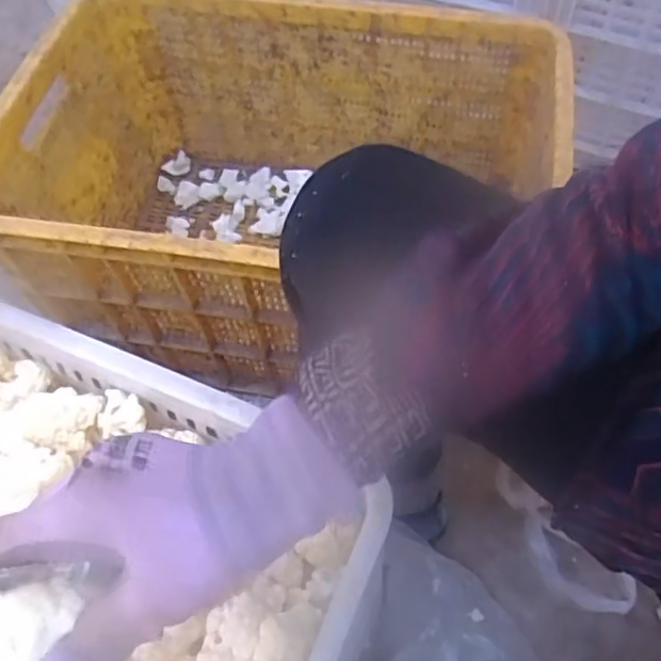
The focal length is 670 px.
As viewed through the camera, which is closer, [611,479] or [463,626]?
[611,479]

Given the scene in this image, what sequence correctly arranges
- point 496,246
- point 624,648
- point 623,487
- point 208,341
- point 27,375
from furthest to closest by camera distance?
point 208,341 → point 624,648 → point 27,375 → point 623,487 → point 496,246

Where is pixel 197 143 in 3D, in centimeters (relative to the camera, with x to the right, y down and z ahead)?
(-19.0, -27.2, 98.3)

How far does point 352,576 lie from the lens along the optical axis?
0.399m

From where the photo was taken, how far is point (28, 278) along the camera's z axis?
672mm

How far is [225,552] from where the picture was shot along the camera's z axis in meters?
0.258

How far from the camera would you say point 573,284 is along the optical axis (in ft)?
0.943

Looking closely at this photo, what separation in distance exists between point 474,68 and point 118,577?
26.57 inches

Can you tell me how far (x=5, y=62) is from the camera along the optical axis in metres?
1.214

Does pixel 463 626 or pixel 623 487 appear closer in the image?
pixel 623 487

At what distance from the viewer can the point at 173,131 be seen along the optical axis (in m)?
0.960

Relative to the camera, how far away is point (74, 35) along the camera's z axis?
745 millimetres

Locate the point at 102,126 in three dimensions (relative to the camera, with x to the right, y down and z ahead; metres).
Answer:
(-0.272, -0.247, 0.828)

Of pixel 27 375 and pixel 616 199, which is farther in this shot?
pixel 27 375

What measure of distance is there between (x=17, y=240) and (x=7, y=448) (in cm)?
18.8

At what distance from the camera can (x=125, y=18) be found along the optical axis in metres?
0.806

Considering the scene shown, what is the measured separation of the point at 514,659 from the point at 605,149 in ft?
2.171

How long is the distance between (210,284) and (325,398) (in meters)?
0.372

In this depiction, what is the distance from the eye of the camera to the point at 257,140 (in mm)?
926

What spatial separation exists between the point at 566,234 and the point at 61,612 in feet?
0.846

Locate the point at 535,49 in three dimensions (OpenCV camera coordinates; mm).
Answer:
(226, -309, 706)

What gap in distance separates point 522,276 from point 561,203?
4.2 cm

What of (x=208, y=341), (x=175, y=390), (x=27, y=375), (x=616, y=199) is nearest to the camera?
(x=616, y=199)
